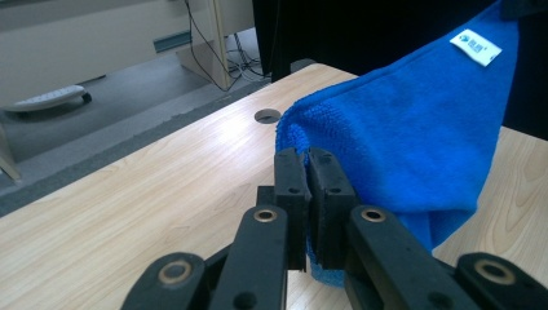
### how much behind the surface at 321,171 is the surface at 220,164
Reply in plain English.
Estimated 13.2 inches.

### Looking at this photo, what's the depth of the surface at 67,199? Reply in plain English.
About 14.9 inches.

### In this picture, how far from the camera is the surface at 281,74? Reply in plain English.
Around 67.7 inches.

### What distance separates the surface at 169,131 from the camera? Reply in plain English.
It's roughly 58.0 inches from the lens.

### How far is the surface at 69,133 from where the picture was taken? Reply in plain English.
It's roughly 58.0 inches from the lens.

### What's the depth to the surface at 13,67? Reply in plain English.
42.6 inches.

